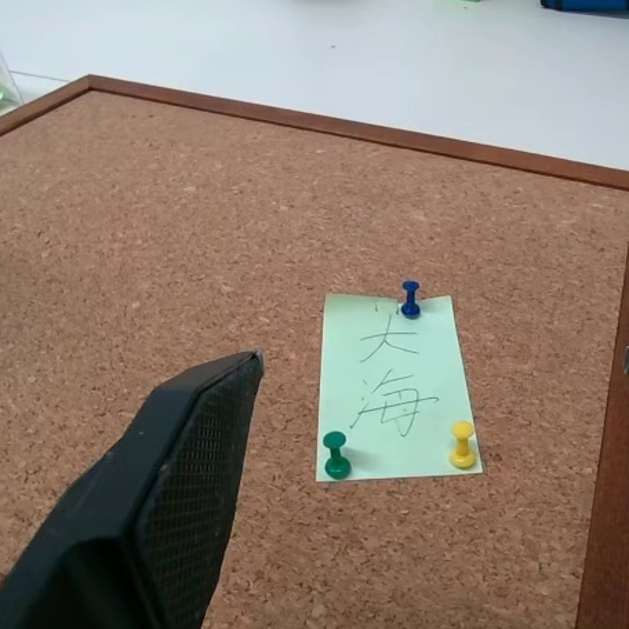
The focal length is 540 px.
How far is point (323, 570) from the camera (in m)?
0.139
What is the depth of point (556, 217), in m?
0.254
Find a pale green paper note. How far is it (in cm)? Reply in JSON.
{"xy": [391, 389], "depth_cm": 18.2}
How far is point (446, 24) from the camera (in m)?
0.431
